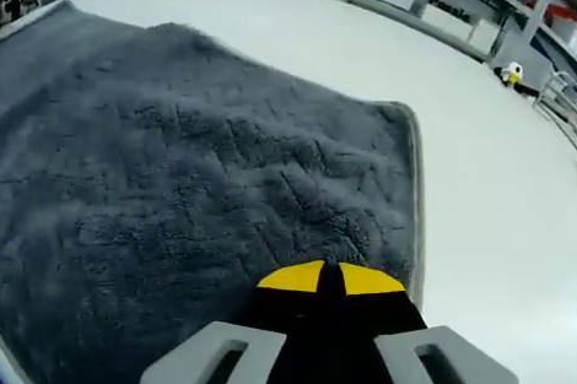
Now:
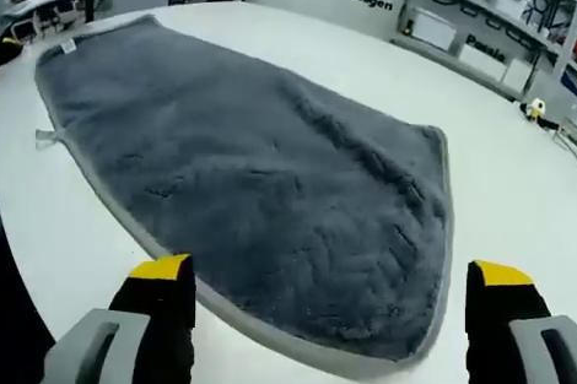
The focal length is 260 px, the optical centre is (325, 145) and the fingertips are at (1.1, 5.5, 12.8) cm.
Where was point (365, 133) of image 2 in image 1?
[301, 124]
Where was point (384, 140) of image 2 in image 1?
[328, 130]
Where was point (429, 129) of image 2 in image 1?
[392, 108]
